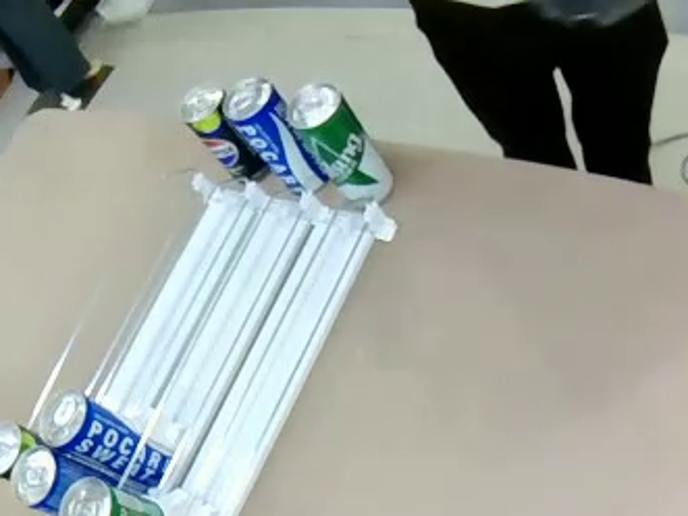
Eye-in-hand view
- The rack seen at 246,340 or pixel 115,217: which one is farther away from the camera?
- pixel 115,217
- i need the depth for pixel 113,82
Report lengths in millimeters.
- 2737 mm
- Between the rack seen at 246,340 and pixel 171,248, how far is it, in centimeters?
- 17.5 cm
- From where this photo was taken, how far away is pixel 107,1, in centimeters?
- 291.1 cm
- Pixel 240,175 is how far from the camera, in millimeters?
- 816 mm
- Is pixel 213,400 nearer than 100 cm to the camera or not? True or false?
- true
